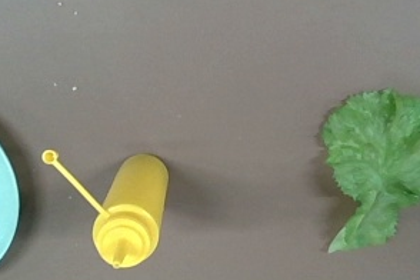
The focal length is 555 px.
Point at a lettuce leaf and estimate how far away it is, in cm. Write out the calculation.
Pixel: (385, 159)
Endpoints: (381, 91), (392, 236)
Apparent span = √((392 - 381)² + (236 - 91)²) = 145 px
True span ≈ 14.4 cm
Distance from the camera = focal length · true span / apparent span = 555 · 14.4 / 145 = 55.1 cm
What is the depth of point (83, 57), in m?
0.506
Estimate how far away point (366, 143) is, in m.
0.513
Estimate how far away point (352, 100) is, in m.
0.512
